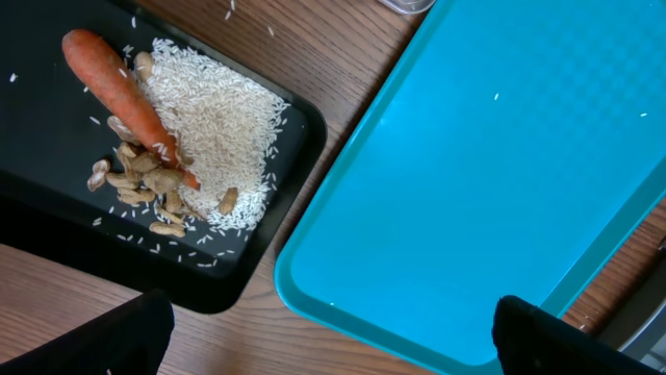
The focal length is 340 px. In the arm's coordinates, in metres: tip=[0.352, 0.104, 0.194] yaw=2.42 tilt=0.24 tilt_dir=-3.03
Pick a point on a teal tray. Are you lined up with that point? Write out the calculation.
Teal tray: at (493, 185)
Where the gripper would land: (295, 165)
Error right in the picture ≈ 0.183 m
Error up in the picture ≈ -0.025 m
Picture right, in the arm's axes = (cos(yaw), sin(yaw)) = (cos(2.42), sin(2.42)) = (-0.751, 0.661)
Picture up, in the arm's axes = (-sin(yaw), cos(yaw)) = (-0.661, -0.751)
Move = error right × picture right + error up × picture up = 0.183 × (-0.751, 0.661) + (-0.025) × (-0.661, -0.751) = (-0.121, 0.140) m
New position = tip + move = (0.352, 0.104) + (-0.121, 0.140) = (0.231, 0.244) m
Distance to move = √((-0.121)² + 0.140²) = 0.185 m
Lined up (within 0.02 m)? 0.185 ≥ 0.02, so no
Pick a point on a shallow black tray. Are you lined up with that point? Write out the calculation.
Shallow black tray: at (54, 142)
Where the gripper would land: (295, 165)
Error right in the picture ≈ -0.179 m
Error up in the picture ≈ 0.021 m
Picture right, in the arm's axes = (cos(yaw), sin(yaw)) = (cos(2.42), sin(2.42)) = (-0.751, 0.661)
Picture up, in the arm's axes = (-sin(yaw), cos(yaw)) = (-0.661, -0.751)
Move = error right × picture right + error up × picture up = -0.179 × (-0.751, 0.661) + 0.021 × (-0.661, -0.751) = (0.121, -0.134) m
New position = tip + move = (0.352, 0.104) + (0.121, -0.134) = (0.473, -0.030) m
Distance to move = √(0.121² + (-0.134)²) = 0.181 m
Lined up (within 0.02 m)? 0.181 ≥ 0.02, so no
